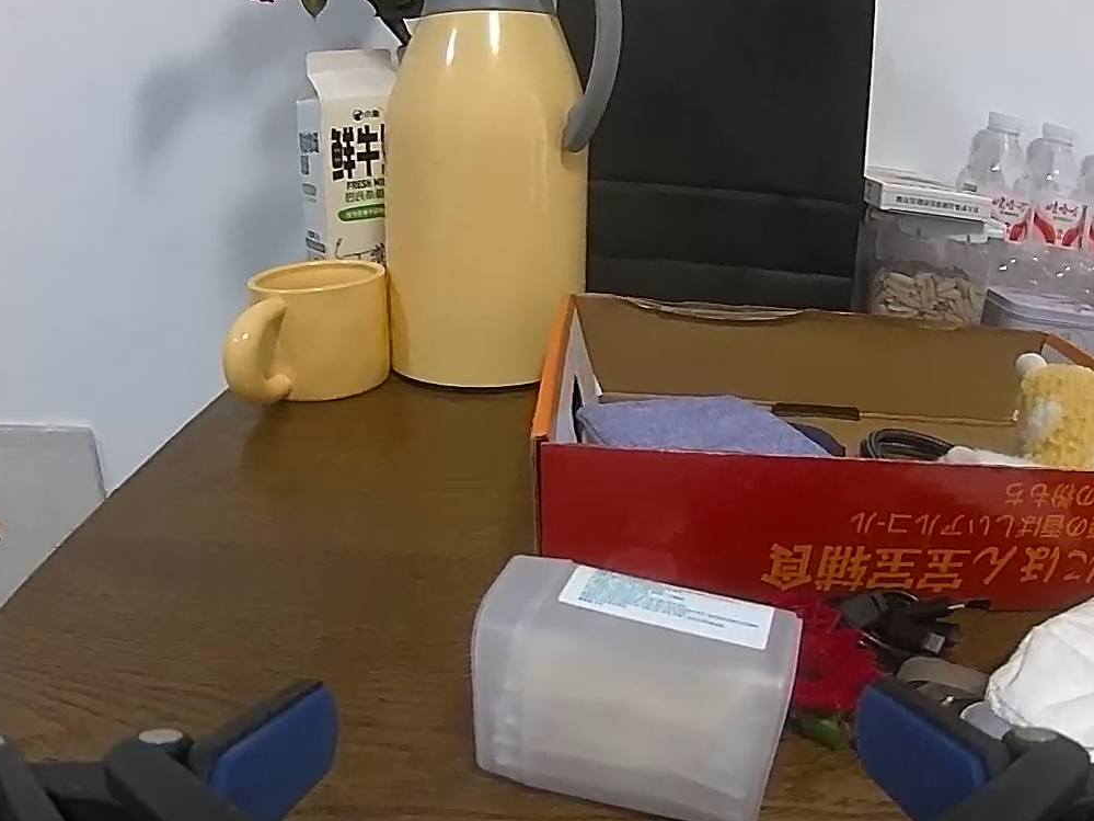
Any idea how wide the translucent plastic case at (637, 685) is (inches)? 3.3
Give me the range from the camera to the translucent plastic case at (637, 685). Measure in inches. 8.0
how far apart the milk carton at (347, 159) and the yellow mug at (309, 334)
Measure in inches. 6.1
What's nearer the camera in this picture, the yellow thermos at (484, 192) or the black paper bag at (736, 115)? yellow thermos
